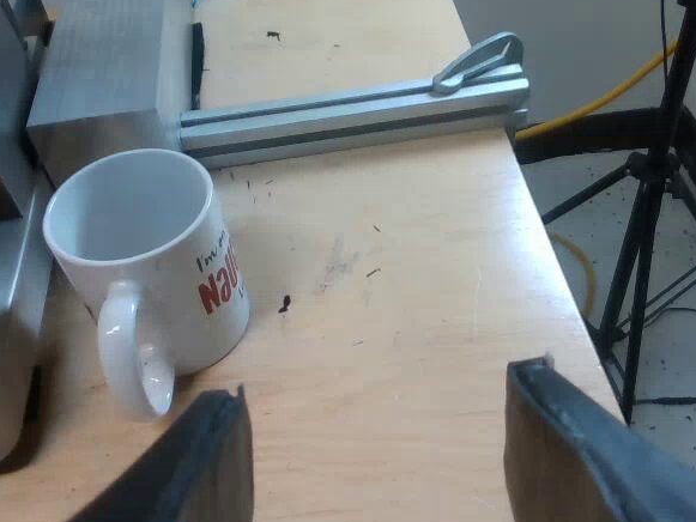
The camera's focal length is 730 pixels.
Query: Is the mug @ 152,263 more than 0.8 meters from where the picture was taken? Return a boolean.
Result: False
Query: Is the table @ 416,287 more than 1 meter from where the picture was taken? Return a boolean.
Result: False
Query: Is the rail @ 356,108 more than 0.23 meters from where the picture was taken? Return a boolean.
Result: True
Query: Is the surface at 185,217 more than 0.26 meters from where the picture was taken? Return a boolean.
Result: True
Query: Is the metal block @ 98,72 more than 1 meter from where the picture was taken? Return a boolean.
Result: False
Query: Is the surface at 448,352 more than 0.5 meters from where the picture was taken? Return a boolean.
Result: False
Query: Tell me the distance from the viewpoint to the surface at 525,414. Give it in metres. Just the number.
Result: 0.113
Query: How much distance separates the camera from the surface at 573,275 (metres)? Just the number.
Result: 1.427
